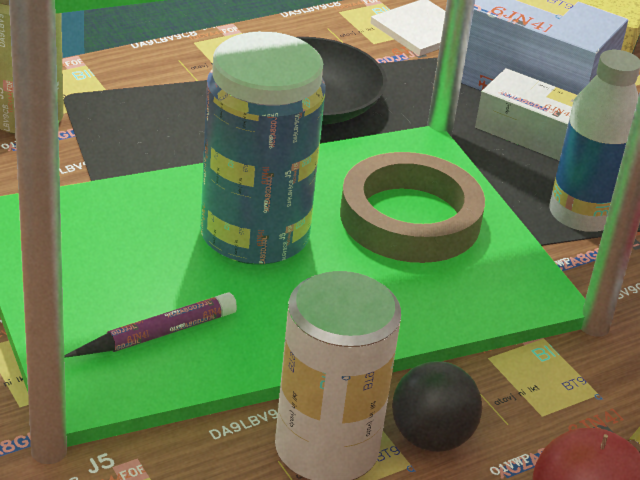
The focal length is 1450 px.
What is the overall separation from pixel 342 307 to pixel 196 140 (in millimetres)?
373

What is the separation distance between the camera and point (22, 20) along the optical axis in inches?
27.44

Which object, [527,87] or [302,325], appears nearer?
[302,325]

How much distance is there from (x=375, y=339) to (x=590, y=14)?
1.730ft

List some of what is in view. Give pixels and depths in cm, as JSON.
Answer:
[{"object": "bottle", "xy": [596, 143], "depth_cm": 107.4}, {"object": "ball", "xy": [437, 406], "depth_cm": 88.8}]

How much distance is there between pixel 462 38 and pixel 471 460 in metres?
0.372

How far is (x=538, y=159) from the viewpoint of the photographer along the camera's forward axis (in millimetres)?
1196

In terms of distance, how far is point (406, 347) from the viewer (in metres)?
0.981

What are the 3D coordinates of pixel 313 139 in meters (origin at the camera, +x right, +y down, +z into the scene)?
(-0.004, -0.068, 0.987)

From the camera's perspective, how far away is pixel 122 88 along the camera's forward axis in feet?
4.019

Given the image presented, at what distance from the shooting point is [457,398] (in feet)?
2.923

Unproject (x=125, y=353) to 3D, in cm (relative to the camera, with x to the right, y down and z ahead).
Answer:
(-12.8, 7.4, 95.2)

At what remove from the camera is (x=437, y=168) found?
3.640ft

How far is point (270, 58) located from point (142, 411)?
0.250m

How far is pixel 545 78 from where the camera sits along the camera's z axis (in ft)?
4.037

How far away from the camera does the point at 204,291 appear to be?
100.8 centimetres

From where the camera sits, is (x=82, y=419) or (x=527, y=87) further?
(x=527, y=87)

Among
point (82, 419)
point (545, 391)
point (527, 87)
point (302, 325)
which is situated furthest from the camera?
point (527, 87)
